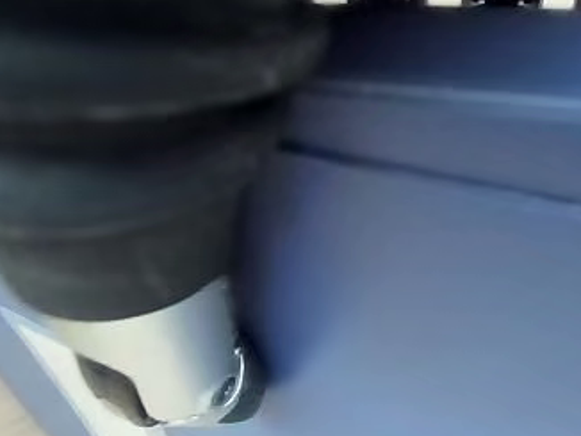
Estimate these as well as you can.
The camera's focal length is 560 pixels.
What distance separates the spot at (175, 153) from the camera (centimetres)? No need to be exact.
7 cm
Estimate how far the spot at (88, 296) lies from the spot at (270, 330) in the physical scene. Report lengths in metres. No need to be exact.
0.03 m
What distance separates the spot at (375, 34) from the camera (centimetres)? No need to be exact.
7 cm
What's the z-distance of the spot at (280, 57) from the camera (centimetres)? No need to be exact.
6 cm
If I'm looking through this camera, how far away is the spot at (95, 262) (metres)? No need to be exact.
0.07 m
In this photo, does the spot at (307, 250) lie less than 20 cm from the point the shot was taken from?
yes
